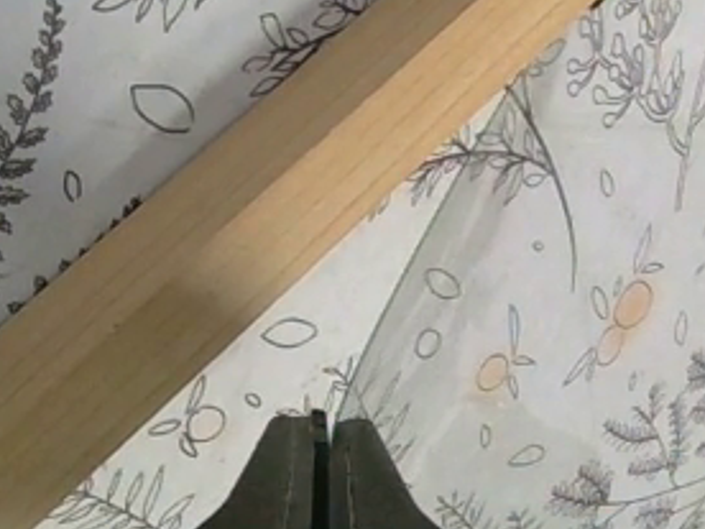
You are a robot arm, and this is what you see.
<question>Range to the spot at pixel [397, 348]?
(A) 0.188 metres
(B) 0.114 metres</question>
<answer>(A)</answer>
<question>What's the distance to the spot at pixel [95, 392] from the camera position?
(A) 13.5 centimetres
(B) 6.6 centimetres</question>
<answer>(A)</answer>
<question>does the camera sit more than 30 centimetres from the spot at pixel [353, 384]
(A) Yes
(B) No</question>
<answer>(B)</answer>
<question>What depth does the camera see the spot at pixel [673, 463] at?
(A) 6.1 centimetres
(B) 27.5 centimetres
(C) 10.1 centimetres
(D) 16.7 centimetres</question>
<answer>(B)</answer>
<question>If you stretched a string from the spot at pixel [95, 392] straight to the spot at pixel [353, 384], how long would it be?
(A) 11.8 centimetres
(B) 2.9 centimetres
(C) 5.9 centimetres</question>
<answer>(C)</answer>
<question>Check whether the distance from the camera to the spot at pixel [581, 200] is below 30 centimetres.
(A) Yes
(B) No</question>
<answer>(A)</answer>
